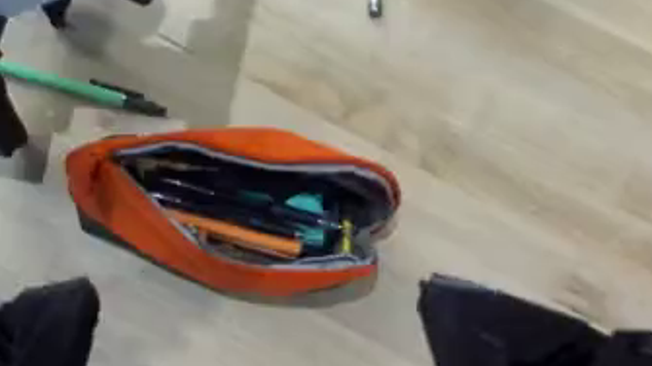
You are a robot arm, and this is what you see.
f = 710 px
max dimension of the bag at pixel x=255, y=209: 22.1cm
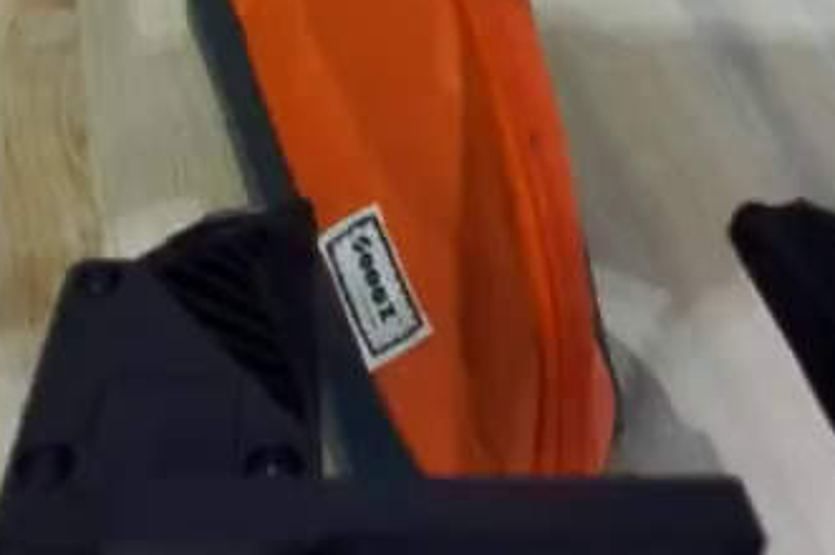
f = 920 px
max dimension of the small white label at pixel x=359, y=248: 3.7cm
